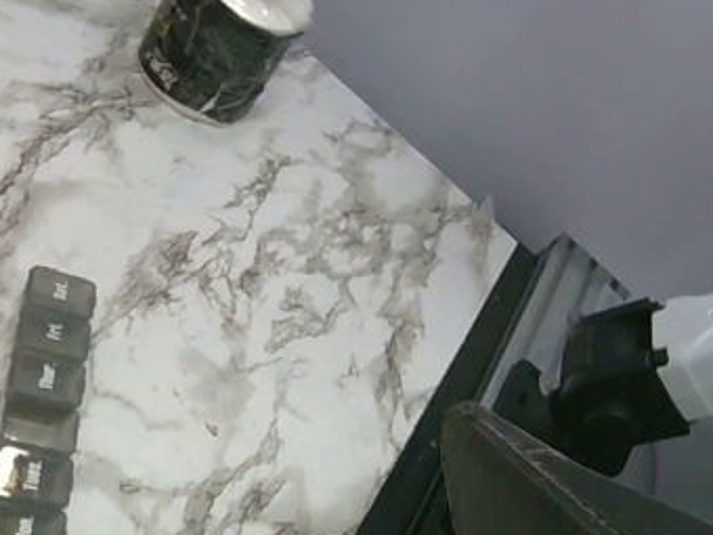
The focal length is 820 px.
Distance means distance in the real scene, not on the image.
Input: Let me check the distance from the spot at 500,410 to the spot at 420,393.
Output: about 72 millimetres
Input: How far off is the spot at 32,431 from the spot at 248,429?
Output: about 145 millimetres
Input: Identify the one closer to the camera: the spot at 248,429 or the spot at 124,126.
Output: the spot at 248,429
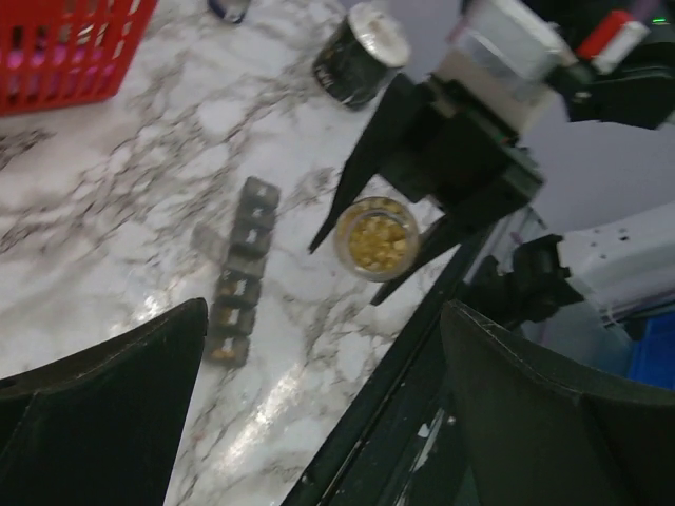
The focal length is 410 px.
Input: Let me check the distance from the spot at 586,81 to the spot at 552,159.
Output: about 630 millimetres
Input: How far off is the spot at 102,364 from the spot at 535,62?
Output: about 179 millimetres
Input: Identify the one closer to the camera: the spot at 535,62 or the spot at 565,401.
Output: the spot at 565,401
